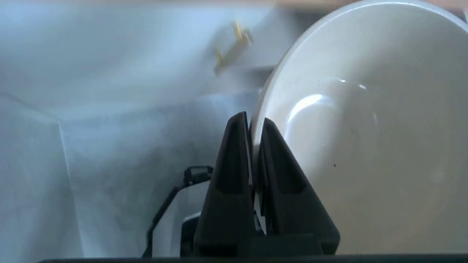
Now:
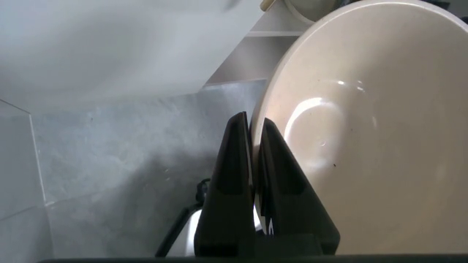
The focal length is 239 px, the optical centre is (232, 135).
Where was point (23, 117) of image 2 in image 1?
[54, 121]
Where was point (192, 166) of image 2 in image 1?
[183, 161]
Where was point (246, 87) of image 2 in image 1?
[230, 97]
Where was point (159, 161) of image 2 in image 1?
[156, 155]
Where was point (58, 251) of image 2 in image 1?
[79, 222]
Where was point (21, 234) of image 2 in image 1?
[56, 206]
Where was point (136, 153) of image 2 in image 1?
[138, 150]
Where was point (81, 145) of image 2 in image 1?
[96, 142]
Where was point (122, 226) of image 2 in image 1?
[127, 206]
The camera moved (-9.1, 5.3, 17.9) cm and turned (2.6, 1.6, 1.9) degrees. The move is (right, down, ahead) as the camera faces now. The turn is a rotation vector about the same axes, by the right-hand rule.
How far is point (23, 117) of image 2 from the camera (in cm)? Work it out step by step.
Same point in image 1: (54, 121)
Lens distortion: small
Corrected for the turn = (54, 121) rotated by (-2.6, -1.6, -1.9) degrees = (43, 138)
Shift in y = 138 - 117 = 21 px
Pixels from centre = 138 - 135 = 3 px
Depth = (focal length * move down - pixels from centre * move ahead) / shift = (239 * 5.3 - 3 * 17.9) / 21 = (1266.7 - 53.7) / 21 = 1213 / 21 = 57.8 cm
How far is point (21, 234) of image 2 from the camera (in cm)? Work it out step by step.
Same point in image 1: (56, 206)
Lens distortion: small
Corrected for the turn = (56, 206) rotated by (-2.6, -1.6, -1.9) degrees = (45, 226)
Shift in x = 45 - 21 = 24 px
Pixels from centre = 45 - 232 = -187 px
Depth = (focal length * move right - pixels from centre * move ahead) / shift = (239 * (-9.1) - (-187) * 17.9) / 24 = (-2174.9 - (-3347.3)) / 24 = 1172.4 / 24 = 48.9 cm
